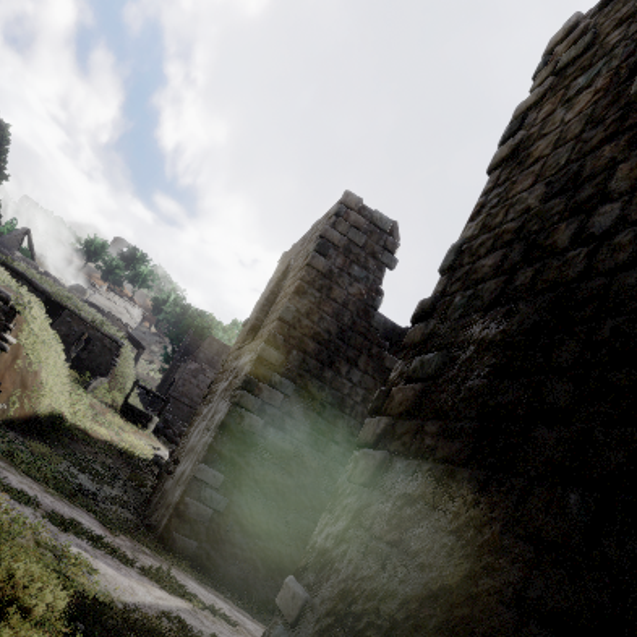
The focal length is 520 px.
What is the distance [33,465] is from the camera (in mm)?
9880

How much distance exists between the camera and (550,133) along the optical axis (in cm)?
658

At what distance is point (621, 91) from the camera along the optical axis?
565 centimetres

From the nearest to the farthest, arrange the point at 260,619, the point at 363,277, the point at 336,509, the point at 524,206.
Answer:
the point at 336,509 → the point at 524,206 → the point at 260,619 → the point at 363,277

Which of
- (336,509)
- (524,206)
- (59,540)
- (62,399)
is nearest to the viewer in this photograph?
(336,509)

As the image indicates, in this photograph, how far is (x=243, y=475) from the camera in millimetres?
12480

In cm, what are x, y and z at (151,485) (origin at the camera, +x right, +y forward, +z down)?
(-620, 1813, 621)

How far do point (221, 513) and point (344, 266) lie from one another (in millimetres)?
7236

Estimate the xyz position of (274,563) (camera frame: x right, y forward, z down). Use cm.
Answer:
(-110, 1237, 620)

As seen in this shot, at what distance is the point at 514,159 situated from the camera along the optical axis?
7090 millimetres

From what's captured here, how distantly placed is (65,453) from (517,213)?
14.5 meters

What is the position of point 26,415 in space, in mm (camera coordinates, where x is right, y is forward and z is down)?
(-8845, 14716, 2943)

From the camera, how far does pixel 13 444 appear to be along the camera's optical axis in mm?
10992

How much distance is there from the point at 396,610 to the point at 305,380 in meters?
9.79

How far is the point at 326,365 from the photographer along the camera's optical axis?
45.3 feet

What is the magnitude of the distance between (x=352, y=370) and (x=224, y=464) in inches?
167

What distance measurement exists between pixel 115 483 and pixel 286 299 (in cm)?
829

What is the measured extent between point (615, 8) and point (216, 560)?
12.2 metres

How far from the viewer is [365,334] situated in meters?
14.3

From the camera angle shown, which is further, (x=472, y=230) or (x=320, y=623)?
(x=472, y=230)

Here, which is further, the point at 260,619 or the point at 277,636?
the point at 260,619

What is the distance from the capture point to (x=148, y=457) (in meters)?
21.2

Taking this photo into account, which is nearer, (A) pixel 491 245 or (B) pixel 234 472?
(A) pixel 491 245
